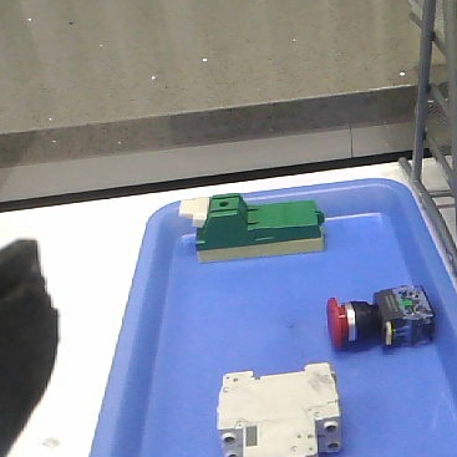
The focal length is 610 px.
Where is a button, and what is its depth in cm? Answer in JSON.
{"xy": [379, 320], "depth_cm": 45.7}
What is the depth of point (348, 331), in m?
0.454
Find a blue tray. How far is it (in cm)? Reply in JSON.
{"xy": [158, 315], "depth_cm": 51.1}
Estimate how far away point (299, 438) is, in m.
0.366
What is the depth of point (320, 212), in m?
0.579
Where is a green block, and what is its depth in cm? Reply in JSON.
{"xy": [259, 227], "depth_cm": 56.1}
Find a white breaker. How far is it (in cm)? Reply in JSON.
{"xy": [274, 417], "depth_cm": 38.0}
